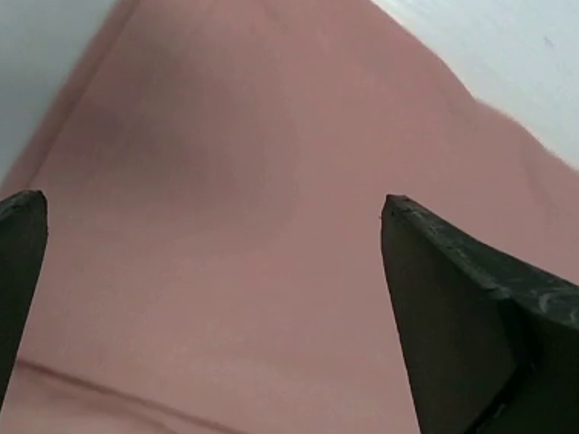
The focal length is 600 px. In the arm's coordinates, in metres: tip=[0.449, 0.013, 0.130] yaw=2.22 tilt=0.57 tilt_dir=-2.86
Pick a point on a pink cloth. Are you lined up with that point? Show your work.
Pink cloth: pixel (210, 351)
Spot straight below the gripper: (160, 87)
Offset right in the picture ≈ 0.020 m
Offset up in the picture ≈ -0.144 m
Picture right, in the arm's axes = (cos(yaw), sin(yaw)) = (cos(2.22), sin(2.22)) = (-0.605, 0.797)
Picture up, in the arm's axes = (-sin(yaw), cos(yaw)) = (-0.797, -0.605)
Move = offset right * picture right + offset up * picture up = 0.020 * (-0.605, 0.797) + (-0.144) * (-0.797, -0.605) = (0.103, 0.103) m
Goal = tip + move = (0.449, 0.013) + (0.103, 0.103) = (0.552, 0.116) m
Length of the move = sqrt(0.103^2 + 0.103^2) = 0.146 m
Lined up (within 0.02 m)? 0.146 >= 0.02, so no
